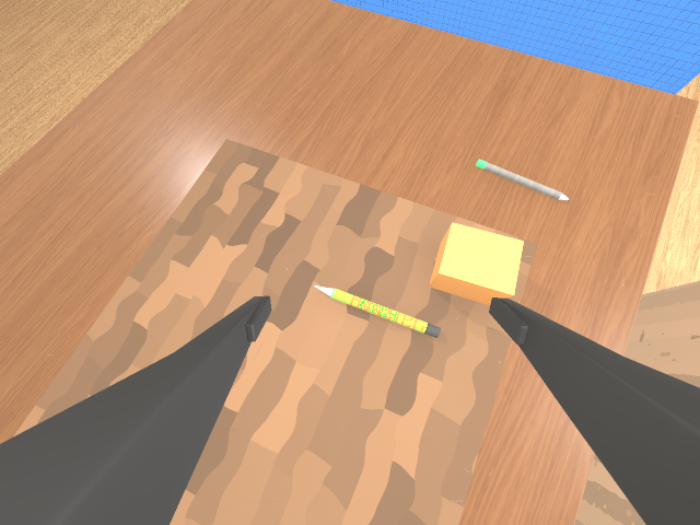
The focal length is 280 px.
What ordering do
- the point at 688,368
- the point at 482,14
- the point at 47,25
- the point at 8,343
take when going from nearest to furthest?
1. the point at 8,343
2. the point at 482,14
3. the point at 688,368
4. the point at 47,25

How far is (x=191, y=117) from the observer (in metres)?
0.394

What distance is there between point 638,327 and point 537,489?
2.172 ft

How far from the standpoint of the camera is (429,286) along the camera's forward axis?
0.280m

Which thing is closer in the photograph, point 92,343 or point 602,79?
point 92,343

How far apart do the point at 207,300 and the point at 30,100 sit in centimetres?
218.9

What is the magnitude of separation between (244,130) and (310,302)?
0.260m

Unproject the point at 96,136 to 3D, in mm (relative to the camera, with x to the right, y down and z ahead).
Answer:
(-365, -182, 398)

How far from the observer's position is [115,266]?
0.324 m

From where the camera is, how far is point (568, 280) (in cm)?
27.4

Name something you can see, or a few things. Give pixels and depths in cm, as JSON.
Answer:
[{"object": "block", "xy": [477, 264], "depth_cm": 23.8}, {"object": "pen", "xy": [382, 312], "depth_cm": 26.8}]

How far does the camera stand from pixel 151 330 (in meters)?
0.293

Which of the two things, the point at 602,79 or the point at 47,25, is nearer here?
the point at 602,79

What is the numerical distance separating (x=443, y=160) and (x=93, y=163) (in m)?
0.470

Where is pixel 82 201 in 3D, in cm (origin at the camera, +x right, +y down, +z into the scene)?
(-34.9, -7.9, 36.1)

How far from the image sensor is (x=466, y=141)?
1.113 ft

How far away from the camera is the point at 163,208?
34.6cm

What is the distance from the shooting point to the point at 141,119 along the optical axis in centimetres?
40.2
